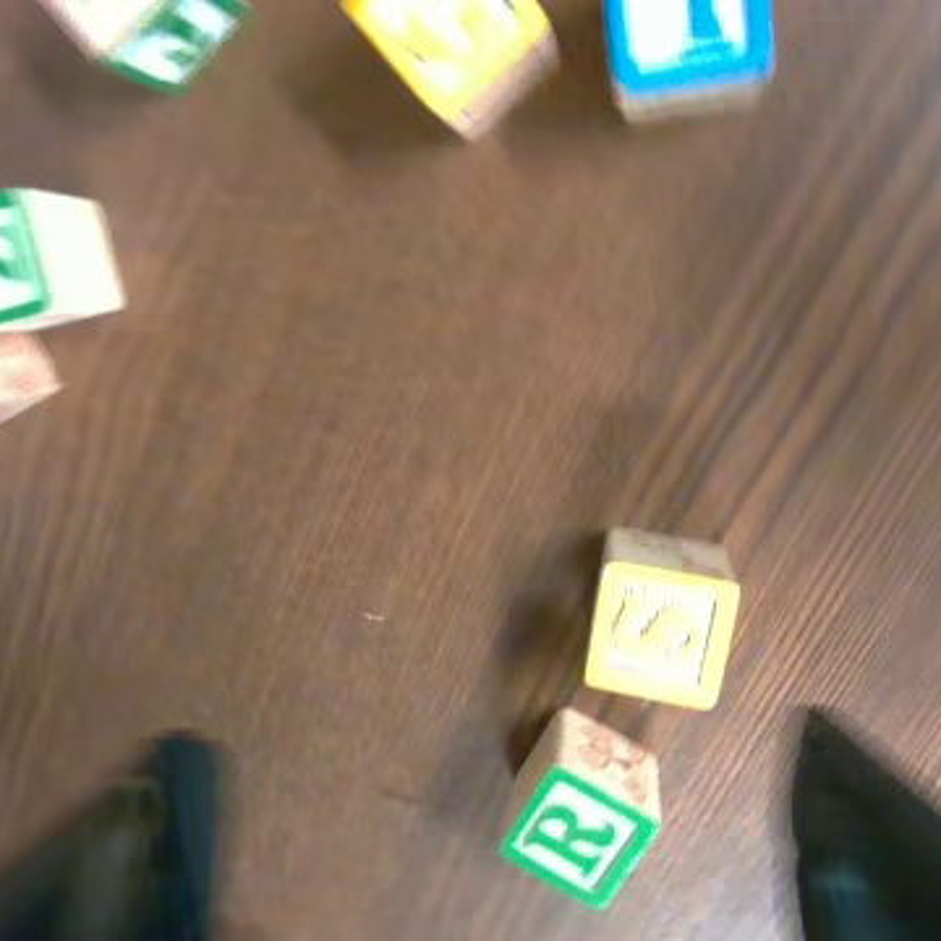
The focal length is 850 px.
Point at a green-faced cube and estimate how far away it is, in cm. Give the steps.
Position in the image: (16, 244)
Edge pixels: (6, 192), (38, 327)
Apparent size = sqrt((38 - 6)**2 + (327 - 192)**2) = 139 px
Real size ~ 3.2 cm
Distance from the camera = focal length * real size / apparent size = 850 * 3.2 / 139 = 19.6 cm
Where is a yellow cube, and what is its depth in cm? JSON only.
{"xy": [469, 48], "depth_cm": 17.6}
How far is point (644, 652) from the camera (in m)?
0.196
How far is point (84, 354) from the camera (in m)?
0.239
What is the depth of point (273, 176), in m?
0.220
